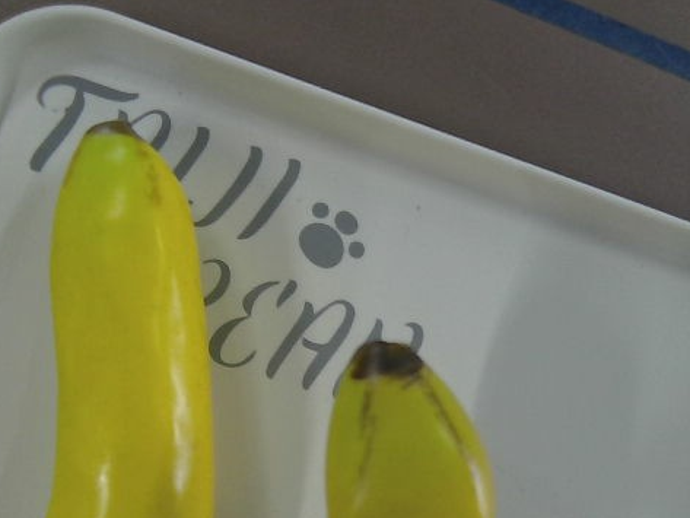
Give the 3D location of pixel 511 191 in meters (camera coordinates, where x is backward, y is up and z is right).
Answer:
(-0.209, 0.021, 0.051)

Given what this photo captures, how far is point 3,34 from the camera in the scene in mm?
194

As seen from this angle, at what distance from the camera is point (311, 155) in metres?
0.206

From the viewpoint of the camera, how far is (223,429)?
0.195m

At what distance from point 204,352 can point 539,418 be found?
0.103 metres

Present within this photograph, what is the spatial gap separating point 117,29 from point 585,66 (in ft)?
0.476

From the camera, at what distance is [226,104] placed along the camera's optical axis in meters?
0.205

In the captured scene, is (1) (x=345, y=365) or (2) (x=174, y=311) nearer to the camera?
(2) (x=174, y=311)

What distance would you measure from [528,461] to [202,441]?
0.099 m

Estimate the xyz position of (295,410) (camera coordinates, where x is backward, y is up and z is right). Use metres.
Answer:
(-0.198, -0.044, -0.014)

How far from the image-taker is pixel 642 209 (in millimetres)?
210

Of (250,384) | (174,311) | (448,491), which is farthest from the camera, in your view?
(250,384)

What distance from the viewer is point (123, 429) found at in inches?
6.26

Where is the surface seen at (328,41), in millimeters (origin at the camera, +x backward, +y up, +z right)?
(-213, 67, -5)

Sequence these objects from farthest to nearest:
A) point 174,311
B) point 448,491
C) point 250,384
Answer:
1. point 250,384
2. point 174,311
3. point 448,491

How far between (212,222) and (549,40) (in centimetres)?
12.2

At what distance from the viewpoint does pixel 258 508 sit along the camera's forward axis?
0.633ft

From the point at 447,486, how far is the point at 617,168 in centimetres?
13.5

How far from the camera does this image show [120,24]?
19.9cm

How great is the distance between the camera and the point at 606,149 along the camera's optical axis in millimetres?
218

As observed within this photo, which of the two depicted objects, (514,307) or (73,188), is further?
(514,307)

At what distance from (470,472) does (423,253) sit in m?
0.091

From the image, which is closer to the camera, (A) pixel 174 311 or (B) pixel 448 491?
(B) pixel 448 491
